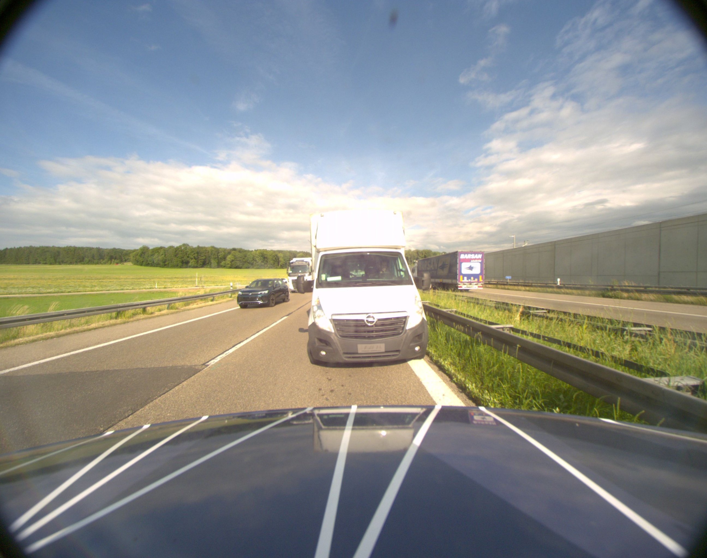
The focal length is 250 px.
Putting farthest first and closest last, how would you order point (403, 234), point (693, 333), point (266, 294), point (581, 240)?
point (581, 240)
point (266, 294)
point (693, 333)
point (403, 234)

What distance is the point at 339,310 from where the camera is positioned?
399cm

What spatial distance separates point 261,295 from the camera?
1330 centimetres

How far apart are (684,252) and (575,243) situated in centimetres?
910

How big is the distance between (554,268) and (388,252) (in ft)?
113

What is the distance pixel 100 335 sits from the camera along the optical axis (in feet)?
27.4

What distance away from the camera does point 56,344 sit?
7.27 m

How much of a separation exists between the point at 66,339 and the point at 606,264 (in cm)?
3733

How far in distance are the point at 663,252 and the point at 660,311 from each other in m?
13.6

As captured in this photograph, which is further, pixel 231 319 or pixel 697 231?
pixel 697 231

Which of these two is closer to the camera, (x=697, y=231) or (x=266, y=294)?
(x=266, y=294)

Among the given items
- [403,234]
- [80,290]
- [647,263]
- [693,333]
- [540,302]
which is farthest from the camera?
[80,290]

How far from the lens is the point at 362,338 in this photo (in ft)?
12.0

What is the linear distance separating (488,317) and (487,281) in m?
16.5

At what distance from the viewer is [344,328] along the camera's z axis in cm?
366

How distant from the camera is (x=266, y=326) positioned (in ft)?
28.8

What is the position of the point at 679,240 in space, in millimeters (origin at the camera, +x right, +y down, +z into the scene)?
(24408, -3105, 18650)

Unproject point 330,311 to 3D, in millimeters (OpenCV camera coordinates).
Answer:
(-381, 470, 3884)

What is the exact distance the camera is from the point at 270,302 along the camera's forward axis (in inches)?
542

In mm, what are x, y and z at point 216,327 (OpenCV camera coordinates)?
(-5056, 1661, 9096)

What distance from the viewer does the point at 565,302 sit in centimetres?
1543

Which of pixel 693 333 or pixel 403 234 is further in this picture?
pixel 693 333

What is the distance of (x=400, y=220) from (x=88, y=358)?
8.03 metres
